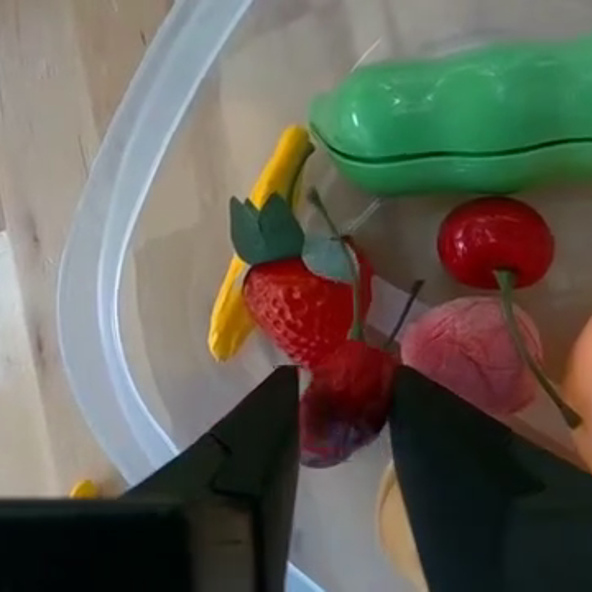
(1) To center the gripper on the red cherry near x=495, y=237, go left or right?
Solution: That's right.
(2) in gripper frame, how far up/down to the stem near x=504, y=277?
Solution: Shift 2.1 centimetres up.
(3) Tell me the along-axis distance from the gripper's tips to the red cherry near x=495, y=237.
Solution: That'd be 1.5 centimetres.
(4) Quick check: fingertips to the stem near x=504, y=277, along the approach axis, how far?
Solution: Still 1.2 centimetres.
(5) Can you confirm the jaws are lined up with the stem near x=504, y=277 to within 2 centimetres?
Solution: no
